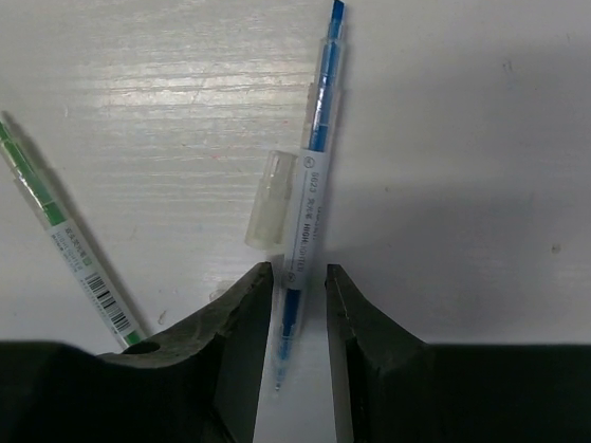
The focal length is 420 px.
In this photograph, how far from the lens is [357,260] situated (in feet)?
0.47

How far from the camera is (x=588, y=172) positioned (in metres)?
0.13

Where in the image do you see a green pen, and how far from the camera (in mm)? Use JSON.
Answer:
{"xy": [61, 232], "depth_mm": 155}

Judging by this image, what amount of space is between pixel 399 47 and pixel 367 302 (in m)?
0.08

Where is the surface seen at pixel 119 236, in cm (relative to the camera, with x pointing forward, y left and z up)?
(15.6, 6.5, -0.6)

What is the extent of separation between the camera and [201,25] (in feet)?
0.43

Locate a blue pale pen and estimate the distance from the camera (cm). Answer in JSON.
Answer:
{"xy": [315, 172], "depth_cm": 13.8}

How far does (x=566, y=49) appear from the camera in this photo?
0.12 metres

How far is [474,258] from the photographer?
5.45 inches

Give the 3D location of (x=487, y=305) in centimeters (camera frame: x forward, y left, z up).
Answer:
(14.2, -6.8, -2.9)

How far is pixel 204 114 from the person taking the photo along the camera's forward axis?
139mm

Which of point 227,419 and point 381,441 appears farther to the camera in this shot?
point 227,419

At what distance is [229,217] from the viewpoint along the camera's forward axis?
0.485 feet

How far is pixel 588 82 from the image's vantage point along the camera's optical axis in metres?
0.12

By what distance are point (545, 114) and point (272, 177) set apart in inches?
3.47

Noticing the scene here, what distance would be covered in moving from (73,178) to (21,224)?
3.1 cm

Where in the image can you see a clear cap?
[271, 199]

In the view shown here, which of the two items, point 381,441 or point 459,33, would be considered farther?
point 459,33

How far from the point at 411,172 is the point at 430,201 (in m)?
0.01

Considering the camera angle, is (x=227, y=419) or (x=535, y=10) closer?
(x=227, y=419)
